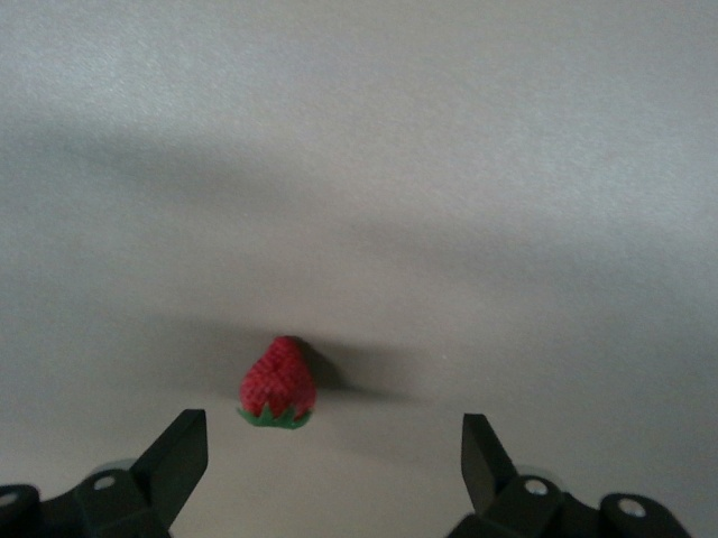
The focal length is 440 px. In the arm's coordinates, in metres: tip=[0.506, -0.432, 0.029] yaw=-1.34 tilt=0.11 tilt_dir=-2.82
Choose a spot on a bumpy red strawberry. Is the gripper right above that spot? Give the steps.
Bumpy red strawberry: at (277, 392)
Spot straight below the gripper: (338, 396)
Error right in the image ≈ -0.022 m
Error up in the image ≈ 0.014 m
Image right, in the arm's axes = (cos(yaw), sin(yaw)) = (cos(-1.34), sin(-1.34)) = (0.229, -0.973)
Image up, in the arm's axes = (-sin(yaw), cos(yaw)) = (0.973, 0.229)
Move = error right × image right + error up × image up = -0.022 × (0.229, -0.973) + 0.014 × (0.973, 0.229) = (0.009, 0.025) m
New position = tip + move = (0.506, -0.432) + (0.009, 0.025) = (0.515, -0.407) m
Distance to move = √(0.009² + 0.025²) = 0.027 m
Lined up (within 0.02 m)? 0.027 ≥ 0.02, so no
